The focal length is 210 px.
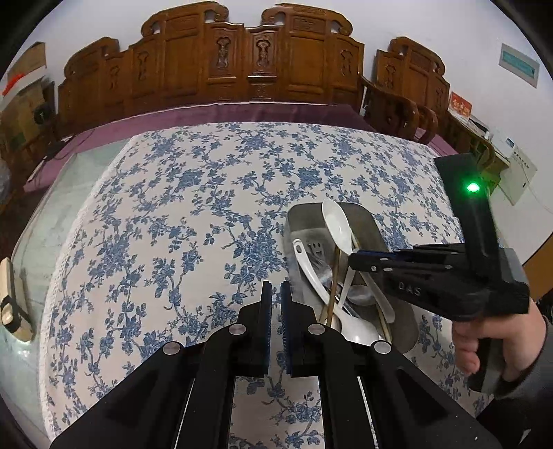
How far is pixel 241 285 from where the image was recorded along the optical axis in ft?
0.840

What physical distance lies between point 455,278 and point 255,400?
0.213 m

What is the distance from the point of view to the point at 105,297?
0.218 metres

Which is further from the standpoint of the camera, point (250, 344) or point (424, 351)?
point (424, 351)

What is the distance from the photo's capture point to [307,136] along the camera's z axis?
51.5 centimetres

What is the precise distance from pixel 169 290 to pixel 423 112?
110.4 cm

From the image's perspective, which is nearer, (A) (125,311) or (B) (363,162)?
(A) (125,311)

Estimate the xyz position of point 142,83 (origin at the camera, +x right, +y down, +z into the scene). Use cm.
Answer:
(-78.3, -89.4, 82.0)

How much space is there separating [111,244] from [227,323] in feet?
0.768

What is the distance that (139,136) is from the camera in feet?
1.612

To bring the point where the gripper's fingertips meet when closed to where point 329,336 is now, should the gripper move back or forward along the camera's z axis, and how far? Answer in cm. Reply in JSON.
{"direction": "back", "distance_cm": 5.6}

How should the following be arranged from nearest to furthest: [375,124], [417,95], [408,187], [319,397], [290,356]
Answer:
1. [290,356]
2. [319,397]
3. [408,187]
4. [375,124]
5. [417,95]

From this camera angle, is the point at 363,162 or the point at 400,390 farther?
the point at 363,162

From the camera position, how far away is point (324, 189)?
384mm

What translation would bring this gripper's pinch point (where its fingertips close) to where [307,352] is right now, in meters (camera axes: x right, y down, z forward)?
(0.012, 0.009, -0.059)

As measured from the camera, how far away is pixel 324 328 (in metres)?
0.080

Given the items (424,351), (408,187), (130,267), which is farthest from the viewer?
(408,187)

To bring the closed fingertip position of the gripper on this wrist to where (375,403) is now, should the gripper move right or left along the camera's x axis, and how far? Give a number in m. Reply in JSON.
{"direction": "right", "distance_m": 0.033}

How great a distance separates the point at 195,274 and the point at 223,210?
0.391ft

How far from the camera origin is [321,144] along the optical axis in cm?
49.7

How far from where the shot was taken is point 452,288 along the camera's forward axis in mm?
91

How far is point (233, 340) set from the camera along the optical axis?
0.241 ft

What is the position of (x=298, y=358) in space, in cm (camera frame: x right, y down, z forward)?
(0.8, 4.5, 6.8)

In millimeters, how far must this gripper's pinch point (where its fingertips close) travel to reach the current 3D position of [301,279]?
139

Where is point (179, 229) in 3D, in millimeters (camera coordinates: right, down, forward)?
(-148, -9, 302)
